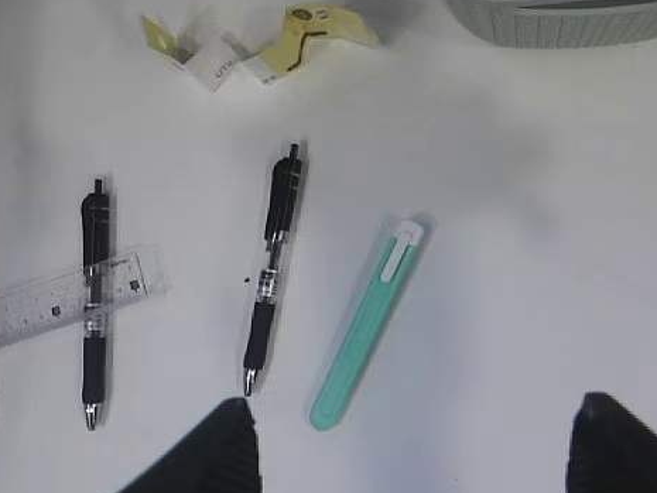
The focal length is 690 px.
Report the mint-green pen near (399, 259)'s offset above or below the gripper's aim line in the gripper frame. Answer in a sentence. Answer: The up/down move of the end effector in its own frame that lines it up with the mint-green pen near (399, 259) is 79 millimetres down.
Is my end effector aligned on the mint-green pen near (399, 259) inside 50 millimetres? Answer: No
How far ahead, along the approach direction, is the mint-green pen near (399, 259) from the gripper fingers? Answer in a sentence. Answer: The gripper's remaining advance to be level with the mint-green pen near (399, 259) is 251 millimetres.
